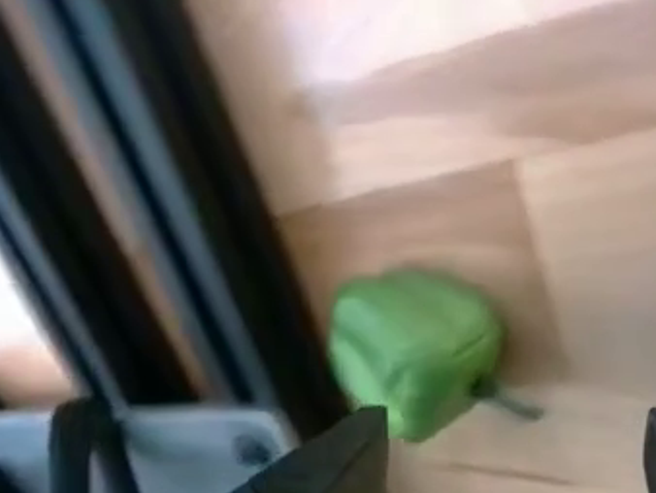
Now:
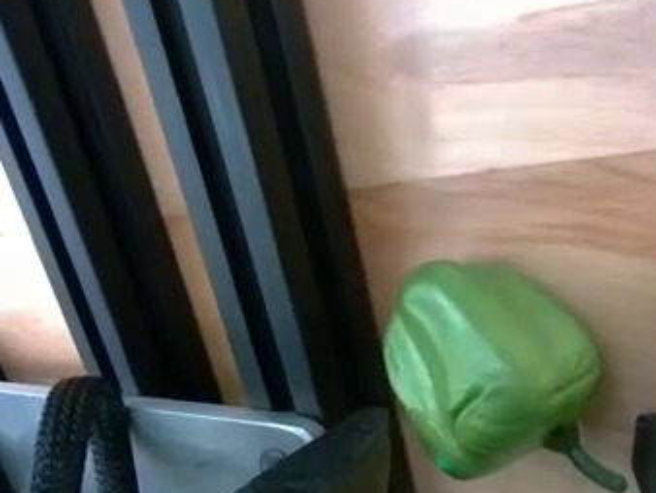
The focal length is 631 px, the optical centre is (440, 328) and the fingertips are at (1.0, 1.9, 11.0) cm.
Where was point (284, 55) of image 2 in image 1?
[202, 114]
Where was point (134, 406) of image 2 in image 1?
[125, 418]
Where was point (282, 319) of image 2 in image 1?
[235, 328]
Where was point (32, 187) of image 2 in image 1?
[8, 240]
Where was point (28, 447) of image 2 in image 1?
[37, 467]
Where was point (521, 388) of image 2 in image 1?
[432, 356]
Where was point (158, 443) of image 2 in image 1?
[150, 447]
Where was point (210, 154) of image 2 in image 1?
[155, 199]
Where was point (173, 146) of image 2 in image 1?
[124, 196]
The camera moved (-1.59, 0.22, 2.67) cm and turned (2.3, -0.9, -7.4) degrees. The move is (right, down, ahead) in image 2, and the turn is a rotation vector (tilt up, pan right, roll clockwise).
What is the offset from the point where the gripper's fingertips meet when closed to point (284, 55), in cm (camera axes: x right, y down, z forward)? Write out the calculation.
Match in image 1: (202, 114)
Lens distortion: small
Corrected for the turn = (202, 114) rotated by (-2.3, 0.9, 7.4) degrees = (244, 115)
Parallax in y = 115 - 55 = 60 px
Pixels from centre = 115 - 328 = -213 px
Depth = (focal length * move down - pixels from centre * move ahead) / parallax = (631 * 0.22 - (-213) * 2.67) / 60 = (138.82 - (-568.71)) / 60 = 707.53 / 60 = 11.8 cm
Right of the camera = (x - centre x) * depth / focal length = (284 - 440) * 11.8 / 631 = -2.9 cm
Down from the camera = (y - centre y) * depth / focal length = (55 - 328) * 11.8 / 631 = -5.1 cm
From the fingertips = (right, down, depth) - fingertips = (-2.9, -5.1, 11.8) - (1.0, 1.9, 11.0) = (-3.9, -7.0, 0.8) cm
If I closed now, would that point be between the fingertips? no
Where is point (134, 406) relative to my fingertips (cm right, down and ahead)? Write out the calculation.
Match in image 1: (125, 418)
Lens distortion: small
Corrected for the turn = (125, 418) rotated by (-2.3, 0.9, 7.4) degrees = (125, 402)
Parallax in x = 125 - 134 = -9 px, too small to triangulate
Depth ≈ 15.1 cm
Right of the camera = (x - centre x) * depth / focal length = (134 - 440) * 15.1 / 631 = -7.3 cm
Down from the camera = (y - centre y) * depth / focal length = (406 - 328) * 15.1 / 631 = 1.9 cm
From the fingertips = (right, down, depth) - fingertips = (-7.3, 1.9, 15.1) - (1.0, 1.9, 11.0) = (-8.3, 0.0, 4.1) cm
If I closed now, would that point be between the fingertips? no
